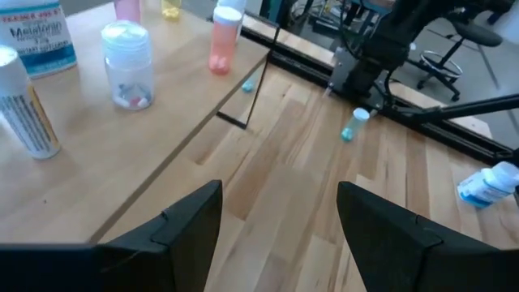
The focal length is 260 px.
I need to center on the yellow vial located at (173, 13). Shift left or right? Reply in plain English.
To line up with the yellow vial located at (173, 13), the gripper must shift left.

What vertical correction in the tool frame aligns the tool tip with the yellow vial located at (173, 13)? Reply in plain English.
The gripper's vertical error to the yellow vial located at (173, 13), expressed in its own frame, is 10 cm up.

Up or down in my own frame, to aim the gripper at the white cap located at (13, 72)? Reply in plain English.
For pointing at the white cap located at (13, 72), the required vertical shift in the end effector's frame is up.

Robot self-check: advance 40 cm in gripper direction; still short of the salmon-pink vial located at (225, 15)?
No

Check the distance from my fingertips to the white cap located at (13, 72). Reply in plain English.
Distance from the claw tips to the white cap located at (13, 72) is estimated at 14 cm.

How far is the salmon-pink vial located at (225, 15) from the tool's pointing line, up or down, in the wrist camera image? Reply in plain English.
The gripper's vertical error to the salmon-pink vial located at (225, 15), expressed in its own frame, is 9 cm up.

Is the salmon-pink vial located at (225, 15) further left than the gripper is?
Yes

